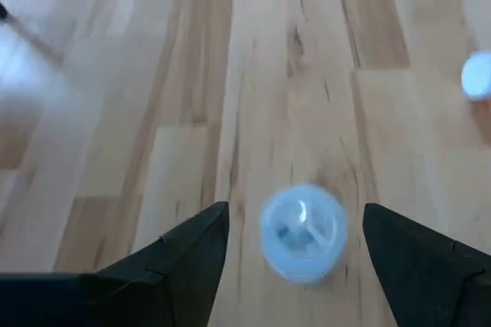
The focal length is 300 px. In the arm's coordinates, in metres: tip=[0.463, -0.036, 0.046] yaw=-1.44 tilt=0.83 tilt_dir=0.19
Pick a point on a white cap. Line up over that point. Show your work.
White cap: pixel (300, 233)
Where the gripper would land: (302, 217)
Error right in the picture ≈ -0.001 m
Error up in the picture ≈ -0.007 m
Picture right, in the arm's axes = (cos(yaw), sin(yaw)) = (cos(-1.44), sin(-1.44)) = (0.130, -0.991)
Picture up, in the arm's axes = (-sin(yaw), cos(yaw)) = (0.991, 0.130)
Move = error right × picture right + error up × picture up = -0.001 × (0.130, -0.991) + (-0.007) × (0.991, 0.130) = (-0.007, 0.000) m
New position = tip + move = (0.463, -0.036) + (-0.007, 0.000) = (0.456, -0.036) m
Distance to move = √((-0.007)² + 0.000²) = 0.007 m
Lined up to begin with (within 0.02 m)? 0.007 < 0.02, so yes
